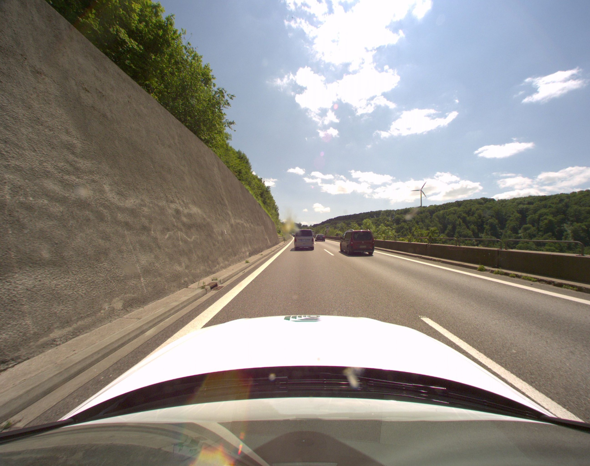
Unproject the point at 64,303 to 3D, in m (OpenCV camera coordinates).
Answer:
(-3.18, 0.96, 2.99)

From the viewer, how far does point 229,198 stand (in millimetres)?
12386

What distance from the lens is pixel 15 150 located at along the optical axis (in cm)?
300

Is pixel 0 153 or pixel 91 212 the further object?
pixel 91 212

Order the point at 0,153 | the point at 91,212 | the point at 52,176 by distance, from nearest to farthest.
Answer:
the point at 0,153, the point at 52,176, the point at 91,212

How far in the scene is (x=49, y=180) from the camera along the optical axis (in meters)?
3.28

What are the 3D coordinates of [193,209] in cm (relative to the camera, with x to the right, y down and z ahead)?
(-366, -77, 764)

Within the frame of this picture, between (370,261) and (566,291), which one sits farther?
(370,261)

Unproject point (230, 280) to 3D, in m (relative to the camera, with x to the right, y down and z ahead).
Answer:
(-2.27, 1.57, 7.23)

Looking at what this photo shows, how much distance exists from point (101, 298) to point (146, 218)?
6.95 ft

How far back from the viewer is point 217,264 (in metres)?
8.26

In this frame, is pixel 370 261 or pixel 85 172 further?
pixel 370 261

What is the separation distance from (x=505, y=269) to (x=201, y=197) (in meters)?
11.8

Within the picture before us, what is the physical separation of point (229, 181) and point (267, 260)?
5296 millimetres

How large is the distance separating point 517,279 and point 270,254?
13.1m

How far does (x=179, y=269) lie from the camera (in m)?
5.82

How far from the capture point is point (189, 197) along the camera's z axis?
7657mm

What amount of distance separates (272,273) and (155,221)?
436cm

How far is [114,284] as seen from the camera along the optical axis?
3.82 m

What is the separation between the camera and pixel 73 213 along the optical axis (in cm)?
349

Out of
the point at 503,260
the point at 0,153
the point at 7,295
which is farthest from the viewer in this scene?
the point at 503,260

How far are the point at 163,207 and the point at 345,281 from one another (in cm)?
572

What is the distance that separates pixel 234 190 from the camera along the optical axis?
13967 mm
